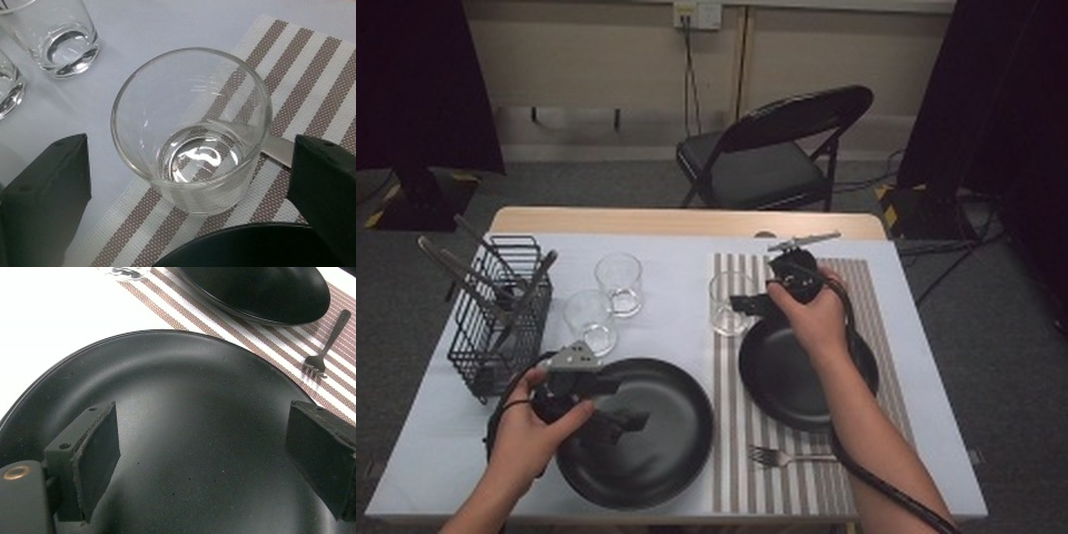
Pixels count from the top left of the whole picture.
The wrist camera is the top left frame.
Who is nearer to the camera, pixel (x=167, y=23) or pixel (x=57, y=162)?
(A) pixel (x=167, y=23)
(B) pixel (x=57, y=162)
(B) pixel (x=57, y=162)
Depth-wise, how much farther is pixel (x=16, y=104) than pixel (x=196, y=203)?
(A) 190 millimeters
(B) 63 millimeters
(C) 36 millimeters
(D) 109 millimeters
(D) 109 millimeters
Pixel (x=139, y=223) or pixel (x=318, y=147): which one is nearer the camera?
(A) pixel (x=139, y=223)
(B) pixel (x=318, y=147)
(B) pixel (x=318, y=147)
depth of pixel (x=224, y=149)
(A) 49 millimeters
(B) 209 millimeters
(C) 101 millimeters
(B) 209 millimeters
